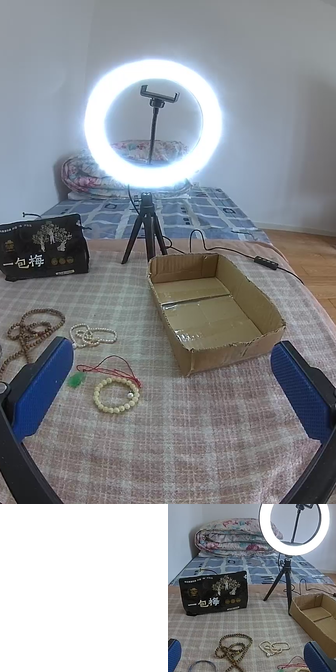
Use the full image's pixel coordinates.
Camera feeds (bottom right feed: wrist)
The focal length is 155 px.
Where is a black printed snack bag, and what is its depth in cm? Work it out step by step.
Pixel: (214, 593)
Opposite edges: (181, 597), (247, 589)
Size in pixels = sqrt((247 - 181)^2 + (597 - 589)^2) = 66 px
True size: about 23.5 cm
Depth = focal length * true size / size in pixels = 155 * 23.5 / 66 = 55.2 cm
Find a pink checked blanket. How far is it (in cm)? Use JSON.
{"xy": [195, 625], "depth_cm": 49.2}
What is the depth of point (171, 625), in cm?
48.2
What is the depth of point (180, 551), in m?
0.999
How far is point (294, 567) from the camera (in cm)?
109.4
